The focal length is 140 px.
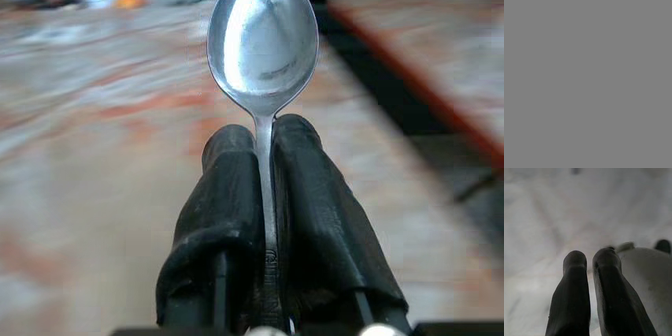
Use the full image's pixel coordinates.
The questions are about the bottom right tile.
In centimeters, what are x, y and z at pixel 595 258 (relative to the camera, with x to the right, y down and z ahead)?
(0.5, 0.4, 9.4)

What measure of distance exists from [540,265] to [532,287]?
11.9 centimetres

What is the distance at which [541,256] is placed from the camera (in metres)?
0.62

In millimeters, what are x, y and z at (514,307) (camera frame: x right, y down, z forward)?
(-370, 280, 695)

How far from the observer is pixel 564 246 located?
600 millimetres

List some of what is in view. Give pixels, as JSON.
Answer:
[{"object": "pale marble floor", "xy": [519, 238]}]

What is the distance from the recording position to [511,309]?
701 millimetres

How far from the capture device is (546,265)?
2.038 ft

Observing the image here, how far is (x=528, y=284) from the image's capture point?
25.70 inches

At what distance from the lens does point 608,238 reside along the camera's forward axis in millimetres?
585

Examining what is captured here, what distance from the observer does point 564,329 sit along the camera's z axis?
0.08 metres

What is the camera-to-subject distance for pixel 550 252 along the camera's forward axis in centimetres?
61.1

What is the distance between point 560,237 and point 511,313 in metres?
0.48

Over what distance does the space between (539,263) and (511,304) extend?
0.933ft
